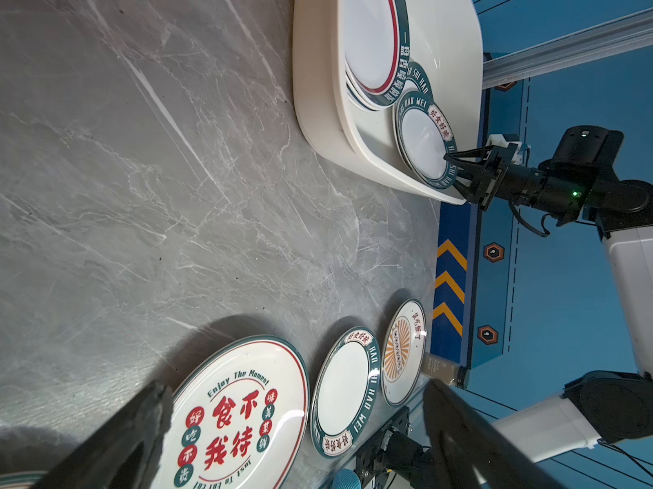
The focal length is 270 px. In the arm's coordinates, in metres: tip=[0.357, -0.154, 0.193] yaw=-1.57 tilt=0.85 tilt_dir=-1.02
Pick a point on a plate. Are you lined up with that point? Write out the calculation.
Plate: pixel (348, 382)
Going straight down, the gripper lands at: (137, 296)
Gap right in the image ~ 0.298 m
Gap up in the image ~ -0.187 m
Image right, in the arm's axes = (cos(yaw), sin(yaw)) = (cos(-1.57), sin(-1.57)) = (0.001, -1.000)
Image up, in the arm's axes = (-sin(yaw), cos(yaw)) = (1.000, 0.001)
Move = gap right * image right + gap up * image up = 0.298 * (0.001, -1.000) + (-0.187) * (1.000, 0.001) = (-0.187, -0.298) m
Goal = tip + move = (0.357, -0.154) + (-0.187, -0.298) = (0.170, -0.452) m
Distance to move = sqrt((-0.187)**2 + (-0.298)**2) = 0.352 m
Lined up (within 0.02 m)? 0.352 >= 0.02, so no
